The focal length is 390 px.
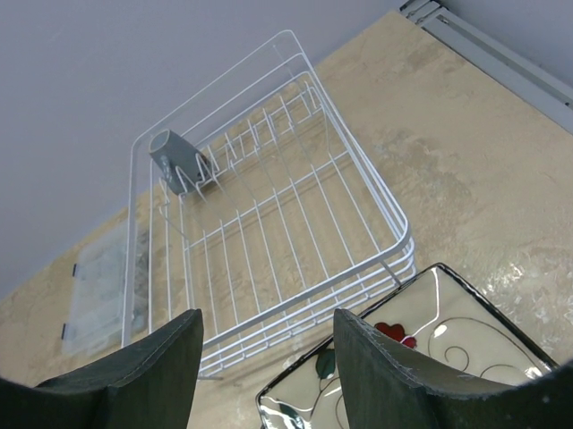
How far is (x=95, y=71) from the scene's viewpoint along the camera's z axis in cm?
59.5

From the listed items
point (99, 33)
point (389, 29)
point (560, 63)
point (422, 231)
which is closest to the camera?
point (422, 231)

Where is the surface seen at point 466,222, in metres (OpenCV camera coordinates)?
(0.181, 0.009, 0.397)

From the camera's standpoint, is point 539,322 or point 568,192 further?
point 568,192

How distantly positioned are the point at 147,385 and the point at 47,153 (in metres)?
0.722

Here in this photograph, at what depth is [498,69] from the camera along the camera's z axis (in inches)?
19.35

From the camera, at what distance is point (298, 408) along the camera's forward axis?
334mm

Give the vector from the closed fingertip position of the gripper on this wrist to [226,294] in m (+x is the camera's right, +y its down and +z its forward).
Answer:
(-0.071, 0.068, 0.365)

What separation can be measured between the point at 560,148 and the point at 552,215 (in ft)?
0.250

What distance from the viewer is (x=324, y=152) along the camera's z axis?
55.3cm

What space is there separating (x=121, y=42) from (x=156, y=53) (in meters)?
0.052

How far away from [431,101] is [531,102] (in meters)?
0.109

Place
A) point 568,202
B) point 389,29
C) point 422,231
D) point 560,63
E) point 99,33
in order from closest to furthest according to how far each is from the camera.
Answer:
point 568,202 < point 422,231 < point 560,63 < point 99,33 < point 389,29

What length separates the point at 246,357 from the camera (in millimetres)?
433

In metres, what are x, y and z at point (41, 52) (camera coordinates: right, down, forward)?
(-0.362, -0.240, 0.557)

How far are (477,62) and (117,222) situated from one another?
0.665m

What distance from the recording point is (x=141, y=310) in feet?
1.847

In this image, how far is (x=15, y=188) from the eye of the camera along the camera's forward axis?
27.39 inches

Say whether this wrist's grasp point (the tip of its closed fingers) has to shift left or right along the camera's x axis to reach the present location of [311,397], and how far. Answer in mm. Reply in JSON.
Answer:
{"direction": "right", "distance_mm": 29}

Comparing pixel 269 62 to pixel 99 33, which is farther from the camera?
pixel 269 62

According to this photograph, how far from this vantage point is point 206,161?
62.6cm

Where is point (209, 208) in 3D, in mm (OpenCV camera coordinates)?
(-125, -9, 622)

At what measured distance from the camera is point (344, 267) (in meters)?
0.442

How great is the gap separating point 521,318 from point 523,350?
5.4 cm

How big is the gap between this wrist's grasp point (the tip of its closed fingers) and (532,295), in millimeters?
290

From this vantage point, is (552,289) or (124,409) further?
(552,289)

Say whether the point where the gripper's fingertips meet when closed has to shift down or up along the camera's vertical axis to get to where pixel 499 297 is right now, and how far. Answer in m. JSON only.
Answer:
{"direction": "down", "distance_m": 0.035}
